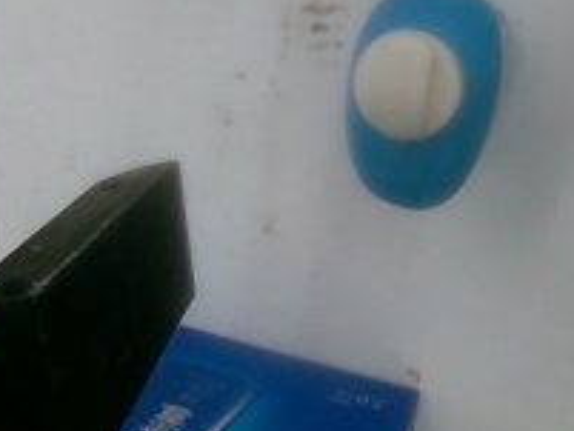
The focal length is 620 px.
### i need the depth for the bottle at 426,89
(in cm) Number only.
17.5

### Seen from the camera, which is farther off, point 375,98 or point 504,272?
point 504,272

### What is the Euclidean distance between point 375,98 and the bottle at 426,89? (in cm) Number only.
1.6

